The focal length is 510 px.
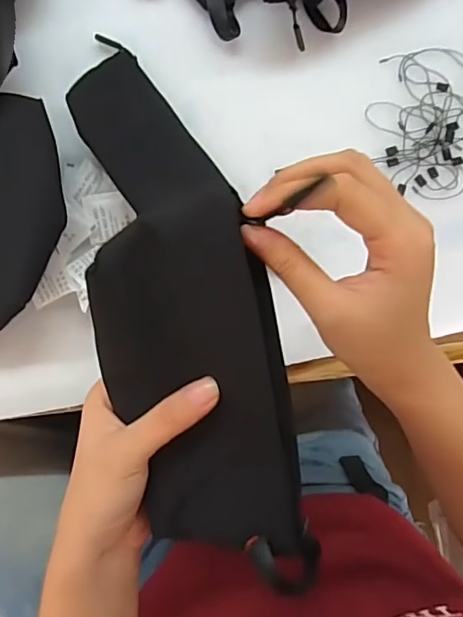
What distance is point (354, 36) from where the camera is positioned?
0.465 m

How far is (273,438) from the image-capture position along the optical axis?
10.15 inches

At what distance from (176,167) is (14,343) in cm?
19.1

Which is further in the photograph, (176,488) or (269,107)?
(269,107)

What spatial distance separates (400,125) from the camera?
18.13 inches

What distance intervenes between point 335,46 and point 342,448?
1.215 ft

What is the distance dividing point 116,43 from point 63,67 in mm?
50

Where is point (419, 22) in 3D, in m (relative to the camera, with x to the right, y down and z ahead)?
(0.173, -0.264, 0.474)

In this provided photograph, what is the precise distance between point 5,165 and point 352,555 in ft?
1.230

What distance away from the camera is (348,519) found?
1.321ft

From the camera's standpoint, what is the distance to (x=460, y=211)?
1.516 feet

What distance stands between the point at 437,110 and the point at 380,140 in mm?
59

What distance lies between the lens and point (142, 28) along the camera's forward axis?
0.447m

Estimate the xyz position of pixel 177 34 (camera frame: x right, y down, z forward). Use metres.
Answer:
(-0.049, -0.246, 0.452)

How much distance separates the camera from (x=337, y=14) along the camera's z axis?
0.444 metres

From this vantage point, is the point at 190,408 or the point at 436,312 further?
the point at 436,312

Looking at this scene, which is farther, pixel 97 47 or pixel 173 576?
pixel 97 47

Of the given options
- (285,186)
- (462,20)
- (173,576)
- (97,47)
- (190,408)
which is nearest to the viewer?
(285,186)

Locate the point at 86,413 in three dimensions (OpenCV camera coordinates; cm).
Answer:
(-8.3, 5.9, 29.0)

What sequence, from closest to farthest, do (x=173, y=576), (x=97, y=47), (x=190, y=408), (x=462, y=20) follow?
1. (x=190, y=408)
2. (x=173, y=576)
3. (x=97, y=47)
4. (x=462, y=20)

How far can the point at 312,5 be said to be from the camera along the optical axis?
454 mm

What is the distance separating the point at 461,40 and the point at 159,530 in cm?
48.4

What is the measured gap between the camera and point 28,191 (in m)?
0.378
